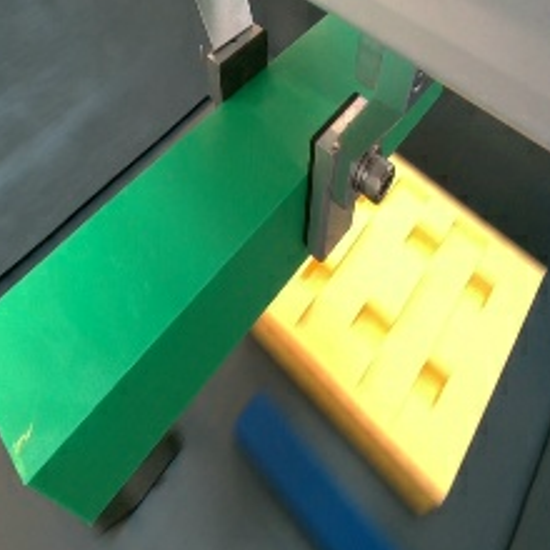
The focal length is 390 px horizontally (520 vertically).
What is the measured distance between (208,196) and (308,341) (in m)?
0.269

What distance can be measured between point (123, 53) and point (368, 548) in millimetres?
518

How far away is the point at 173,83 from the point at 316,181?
1.620ft

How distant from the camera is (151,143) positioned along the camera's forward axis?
537 mm

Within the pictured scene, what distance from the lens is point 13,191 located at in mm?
444

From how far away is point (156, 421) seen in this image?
12.1cm

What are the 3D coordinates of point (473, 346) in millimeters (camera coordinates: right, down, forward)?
(193, 52, 384)

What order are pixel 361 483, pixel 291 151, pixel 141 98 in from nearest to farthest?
pixel 291 151
pixel 361 483
pixel 141 98

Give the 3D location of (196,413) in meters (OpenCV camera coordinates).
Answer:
(-0.081, 0.107, 0.397)

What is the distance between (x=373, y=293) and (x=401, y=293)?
2.8 centimetres

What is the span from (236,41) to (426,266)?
1.102 ft

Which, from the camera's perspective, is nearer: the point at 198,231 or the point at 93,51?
the point at 198,231

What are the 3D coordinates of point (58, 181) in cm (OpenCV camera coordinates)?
(-26.8, -8.7, 47.1)

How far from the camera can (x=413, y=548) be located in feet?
1.176

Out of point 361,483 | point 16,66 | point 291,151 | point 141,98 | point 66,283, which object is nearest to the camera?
point 66,283

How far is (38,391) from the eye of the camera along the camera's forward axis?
95 mm

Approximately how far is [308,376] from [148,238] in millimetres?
291

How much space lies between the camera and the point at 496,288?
16.24 inches

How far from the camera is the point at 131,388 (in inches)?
4.04

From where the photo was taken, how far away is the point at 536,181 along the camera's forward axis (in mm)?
446

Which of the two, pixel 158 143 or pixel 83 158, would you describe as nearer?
pixel 83 158

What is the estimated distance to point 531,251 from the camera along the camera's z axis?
489 mm

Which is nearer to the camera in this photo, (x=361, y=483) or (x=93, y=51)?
(x=361, y=483)
